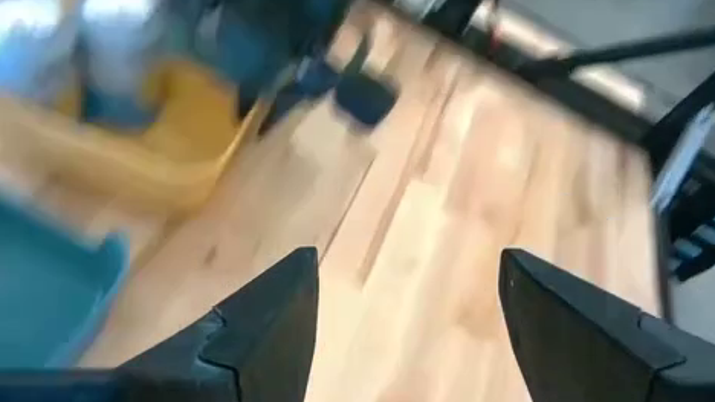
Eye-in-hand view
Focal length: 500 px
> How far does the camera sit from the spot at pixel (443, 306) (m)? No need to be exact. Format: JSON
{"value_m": 0.46}
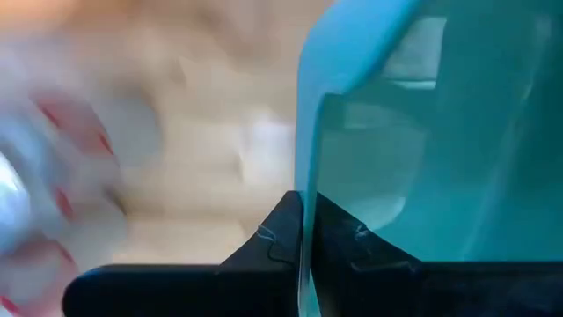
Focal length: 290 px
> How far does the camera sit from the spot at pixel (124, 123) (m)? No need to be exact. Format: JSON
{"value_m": 0.23}
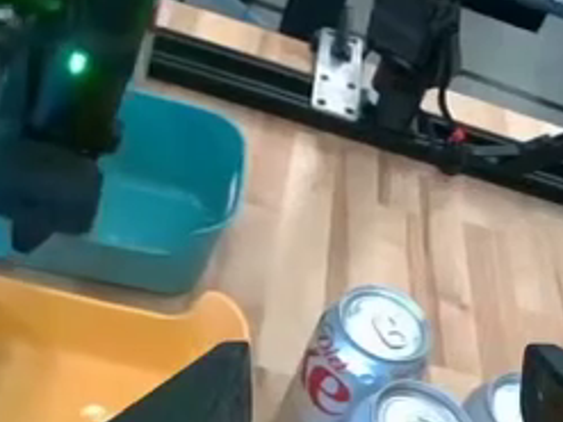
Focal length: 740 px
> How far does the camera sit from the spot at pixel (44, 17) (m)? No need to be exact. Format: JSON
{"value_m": 0.34}
